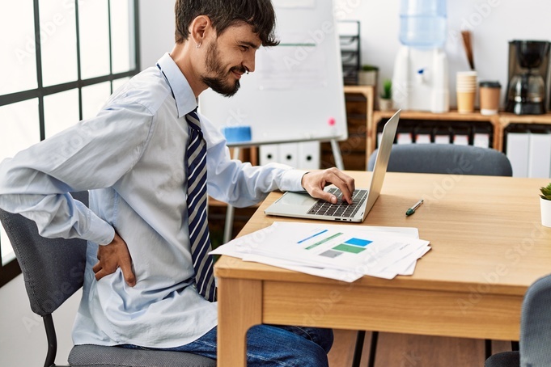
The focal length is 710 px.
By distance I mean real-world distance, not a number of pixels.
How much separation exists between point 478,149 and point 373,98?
3.68ft

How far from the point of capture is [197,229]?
1.63 metres

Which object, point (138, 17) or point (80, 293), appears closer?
point (80, 293)

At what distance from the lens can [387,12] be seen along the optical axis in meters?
3.51

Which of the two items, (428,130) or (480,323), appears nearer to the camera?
(480,323)

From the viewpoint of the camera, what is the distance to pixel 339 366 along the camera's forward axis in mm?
2594

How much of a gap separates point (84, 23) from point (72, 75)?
24 cm

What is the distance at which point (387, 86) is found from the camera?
3.37m

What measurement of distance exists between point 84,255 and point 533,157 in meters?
2.22

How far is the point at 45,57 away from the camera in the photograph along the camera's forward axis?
2.32 metres

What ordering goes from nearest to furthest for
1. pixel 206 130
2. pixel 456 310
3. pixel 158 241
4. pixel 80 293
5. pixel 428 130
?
pixel 456 310 < pixel 158 241 < pixel 206 130 < pixel 80 293 < pixel 428 130

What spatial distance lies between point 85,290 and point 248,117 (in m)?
1.42

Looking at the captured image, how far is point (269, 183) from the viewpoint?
191 centimetres

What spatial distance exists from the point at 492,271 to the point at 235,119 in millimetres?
1757

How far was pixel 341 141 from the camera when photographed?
3.55 m

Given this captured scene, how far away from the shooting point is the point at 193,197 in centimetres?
162

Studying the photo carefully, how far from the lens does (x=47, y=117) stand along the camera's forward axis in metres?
2.37

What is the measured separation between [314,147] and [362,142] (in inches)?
15.1

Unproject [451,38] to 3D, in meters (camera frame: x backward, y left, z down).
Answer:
(-3.49, -0.88, -0.72)

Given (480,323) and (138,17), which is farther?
(138,17)

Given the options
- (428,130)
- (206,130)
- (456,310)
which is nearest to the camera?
(456,310)

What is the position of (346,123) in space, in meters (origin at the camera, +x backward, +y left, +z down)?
(-3.25, -0.33, -0.28)

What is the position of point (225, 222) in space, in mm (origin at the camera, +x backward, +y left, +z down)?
(-3527, 249, 194)
